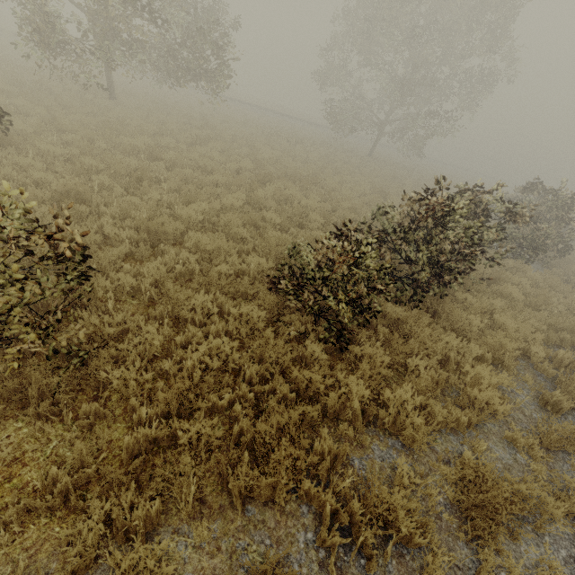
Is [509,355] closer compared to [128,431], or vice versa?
[128,431]

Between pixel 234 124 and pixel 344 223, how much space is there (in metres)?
22.4

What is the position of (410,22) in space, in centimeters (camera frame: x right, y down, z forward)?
(827, -1791, 1939)

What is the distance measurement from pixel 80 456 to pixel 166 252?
14.1 feet

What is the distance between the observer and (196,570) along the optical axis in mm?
2553

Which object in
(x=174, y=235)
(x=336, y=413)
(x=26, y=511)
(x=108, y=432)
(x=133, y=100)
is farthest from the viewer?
(x=133, y=100)

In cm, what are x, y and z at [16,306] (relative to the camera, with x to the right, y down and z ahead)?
(-286, 20, 304)

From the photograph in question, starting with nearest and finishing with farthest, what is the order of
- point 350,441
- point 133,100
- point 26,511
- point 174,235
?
1. point 26,511
2. point 350,441
3. point 174,235
4. point 133,100

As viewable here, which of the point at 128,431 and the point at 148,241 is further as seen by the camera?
the point at 148,241

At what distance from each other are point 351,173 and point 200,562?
2092 cm

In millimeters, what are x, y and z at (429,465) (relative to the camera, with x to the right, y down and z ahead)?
(1970, 2467, 3977)

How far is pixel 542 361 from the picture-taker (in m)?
7.09

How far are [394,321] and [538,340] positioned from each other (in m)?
4.06

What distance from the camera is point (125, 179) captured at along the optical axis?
859 cm

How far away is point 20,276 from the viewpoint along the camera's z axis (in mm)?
2838

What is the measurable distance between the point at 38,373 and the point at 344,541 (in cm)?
363

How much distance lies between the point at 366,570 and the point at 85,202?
27.4ft

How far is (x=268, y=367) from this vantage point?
14.5 feet

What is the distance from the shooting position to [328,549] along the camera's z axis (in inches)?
115

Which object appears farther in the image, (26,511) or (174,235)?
(174,235)

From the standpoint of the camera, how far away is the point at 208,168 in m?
11.2

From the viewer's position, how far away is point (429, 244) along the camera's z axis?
20.9ft

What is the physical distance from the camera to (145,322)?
4.81m
